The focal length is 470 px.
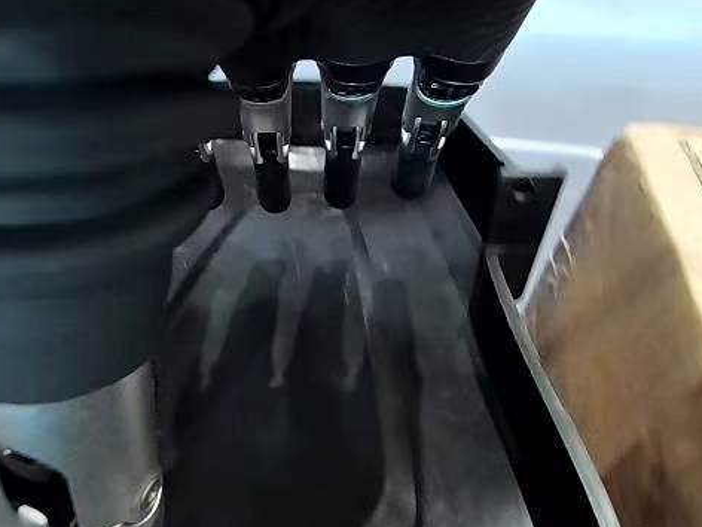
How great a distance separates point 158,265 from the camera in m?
0.062

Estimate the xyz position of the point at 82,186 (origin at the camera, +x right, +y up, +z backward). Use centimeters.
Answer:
(-3.0, 0.9, -5.0)

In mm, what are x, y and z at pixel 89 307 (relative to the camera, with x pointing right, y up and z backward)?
(-33, -6, -57)

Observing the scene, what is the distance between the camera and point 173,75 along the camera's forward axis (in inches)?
2.09

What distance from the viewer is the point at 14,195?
47mm

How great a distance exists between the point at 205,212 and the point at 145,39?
24 mm

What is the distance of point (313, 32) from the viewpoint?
7.9 centimetres

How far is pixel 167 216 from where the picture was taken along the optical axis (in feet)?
0.193

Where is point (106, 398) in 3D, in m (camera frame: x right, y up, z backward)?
(-0.036, -0.020, -0.066)

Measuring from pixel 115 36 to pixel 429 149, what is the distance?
0.123 meters

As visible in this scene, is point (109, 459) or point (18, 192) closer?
point (18, 192)

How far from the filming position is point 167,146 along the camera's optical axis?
0.055 m

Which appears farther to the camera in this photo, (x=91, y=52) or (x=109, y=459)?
(x=109, y=459)

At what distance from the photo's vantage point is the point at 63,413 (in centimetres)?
6.3

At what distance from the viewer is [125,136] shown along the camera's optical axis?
0.162 ft

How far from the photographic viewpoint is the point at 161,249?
0.060 metres

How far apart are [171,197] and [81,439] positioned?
3.9cm
